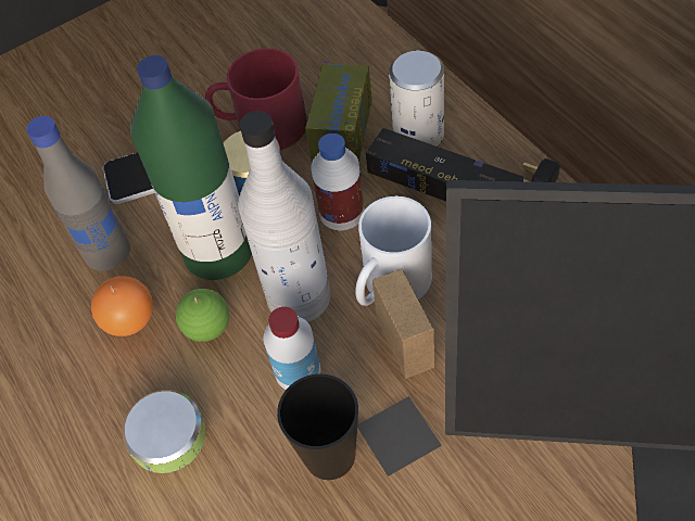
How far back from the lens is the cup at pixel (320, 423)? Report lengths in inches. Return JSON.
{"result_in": 38.0}

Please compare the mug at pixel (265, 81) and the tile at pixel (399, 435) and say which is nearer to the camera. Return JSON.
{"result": "tile"}

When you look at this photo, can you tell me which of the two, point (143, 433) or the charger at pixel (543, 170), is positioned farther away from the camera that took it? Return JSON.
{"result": "charger at pixel (543, 170)"}

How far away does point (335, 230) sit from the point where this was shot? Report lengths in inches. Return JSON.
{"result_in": 44.6}

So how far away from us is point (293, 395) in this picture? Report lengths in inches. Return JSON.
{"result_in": 35.6}

